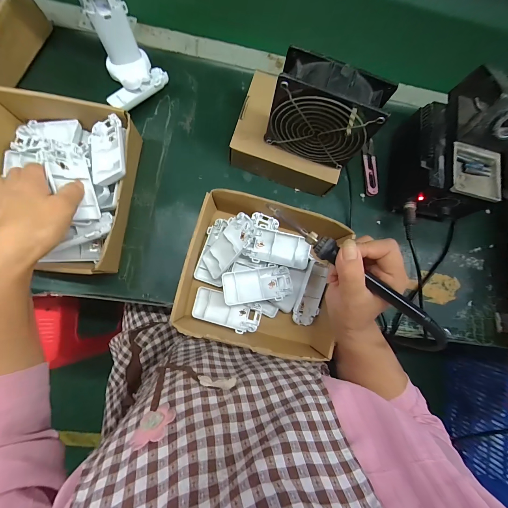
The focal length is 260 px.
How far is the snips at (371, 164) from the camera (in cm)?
44.1
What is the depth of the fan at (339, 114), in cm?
31.5
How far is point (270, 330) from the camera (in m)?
0.330
